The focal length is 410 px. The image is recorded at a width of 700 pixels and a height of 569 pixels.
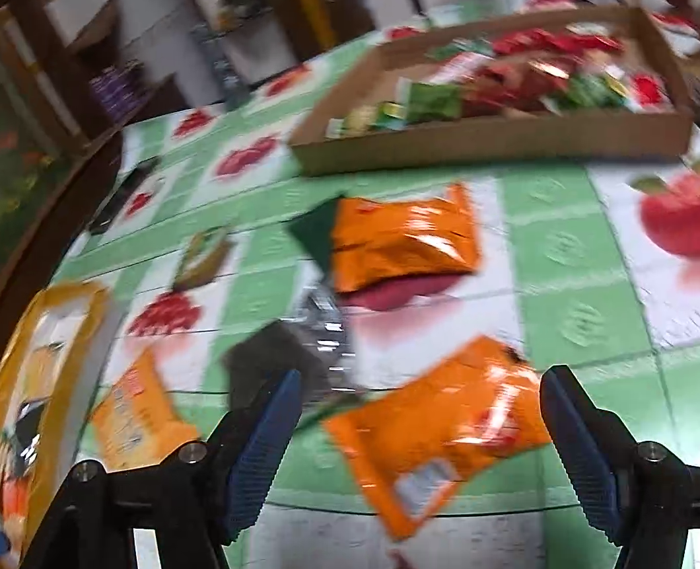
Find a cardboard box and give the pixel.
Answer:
(493, 138)

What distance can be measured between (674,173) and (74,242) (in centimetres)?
77.1

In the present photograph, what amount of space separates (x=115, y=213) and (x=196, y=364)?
1.334 ft

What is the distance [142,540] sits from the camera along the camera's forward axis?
189 millimetres

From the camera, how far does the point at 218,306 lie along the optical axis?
0.934 feet

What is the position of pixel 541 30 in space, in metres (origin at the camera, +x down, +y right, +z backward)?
(-0.247, 0.176, -0.304)

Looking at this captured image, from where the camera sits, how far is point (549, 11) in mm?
291

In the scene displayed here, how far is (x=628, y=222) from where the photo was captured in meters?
0.180

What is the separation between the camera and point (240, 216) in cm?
35.0

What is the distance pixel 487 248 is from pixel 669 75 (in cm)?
19.1

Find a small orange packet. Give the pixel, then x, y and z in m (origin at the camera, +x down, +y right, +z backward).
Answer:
(442, 430), at (0.057, 0.034, -0.147)

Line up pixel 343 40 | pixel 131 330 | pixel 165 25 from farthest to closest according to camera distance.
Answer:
pixel 165 25, pixel 343 40, pixel 131 330

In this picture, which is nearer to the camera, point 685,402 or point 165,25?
point 685,402

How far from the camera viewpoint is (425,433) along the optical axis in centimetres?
14.9

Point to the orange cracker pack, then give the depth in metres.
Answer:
(134,419), 0.226 metres

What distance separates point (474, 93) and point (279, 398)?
9.74 inches

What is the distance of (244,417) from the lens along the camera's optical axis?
0.091 m

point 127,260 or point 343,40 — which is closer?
point 127,260

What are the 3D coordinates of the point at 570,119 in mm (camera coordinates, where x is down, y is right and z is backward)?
(-95, 124, -194)

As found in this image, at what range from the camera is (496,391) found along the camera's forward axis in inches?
5.80
